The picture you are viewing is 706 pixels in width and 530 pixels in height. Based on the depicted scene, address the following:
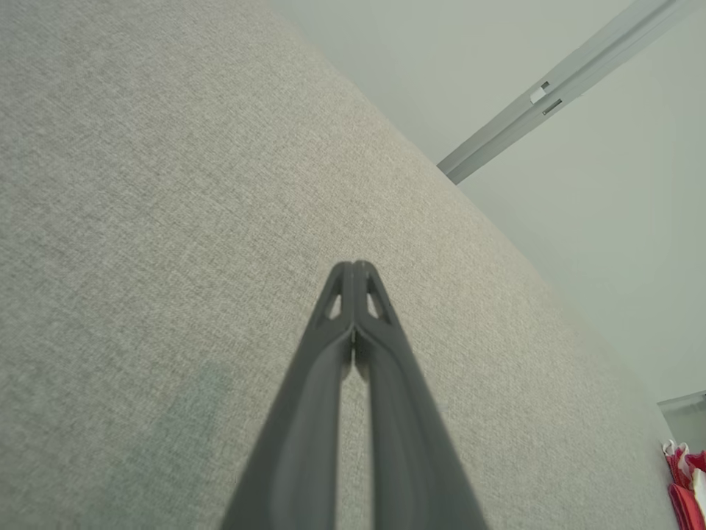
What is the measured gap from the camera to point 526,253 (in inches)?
33.33

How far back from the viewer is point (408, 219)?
0.949 feet

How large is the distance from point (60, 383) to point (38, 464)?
24mm

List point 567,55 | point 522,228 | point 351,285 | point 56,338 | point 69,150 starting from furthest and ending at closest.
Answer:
1. point 522,228
2. point 567,55
3. point 69,150
4. point 56,338
5. point 351,285

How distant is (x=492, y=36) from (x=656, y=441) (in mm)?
632

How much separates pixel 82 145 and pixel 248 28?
0.659 feet

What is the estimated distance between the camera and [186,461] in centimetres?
12.5

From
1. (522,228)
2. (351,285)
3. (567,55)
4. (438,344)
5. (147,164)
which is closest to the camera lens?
(351,285)

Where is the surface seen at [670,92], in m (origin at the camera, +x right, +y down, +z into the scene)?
(0.518, -0.281, 0.564)

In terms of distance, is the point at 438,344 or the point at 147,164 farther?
the point at 438,344

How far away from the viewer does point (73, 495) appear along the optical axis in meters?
0.103

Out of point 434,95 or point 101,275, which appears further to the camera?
point 434,95

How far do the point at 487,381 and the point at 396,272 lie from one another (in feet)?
0.326

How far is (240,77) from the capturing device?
0.776ft

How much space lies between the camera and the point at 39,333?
0.366ft

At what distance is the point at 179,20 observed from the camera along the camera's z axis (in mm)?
226

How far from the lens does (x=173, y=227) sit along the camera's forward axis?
0.155 m

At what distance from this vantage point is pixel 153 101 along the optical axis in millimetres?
178

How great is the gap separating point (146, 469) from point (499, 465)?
0.648ft

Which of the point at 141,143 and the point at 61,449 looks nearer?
the point at 61,449

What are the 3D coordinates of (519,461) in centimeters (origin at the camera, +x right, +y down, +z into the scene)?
(10.8, 12.8, 23.6)

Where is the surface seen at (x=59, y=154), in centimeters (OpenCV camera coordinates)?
(-11.9, -4.5, 13.7)

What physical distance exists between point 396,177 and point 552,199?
0.571 metres
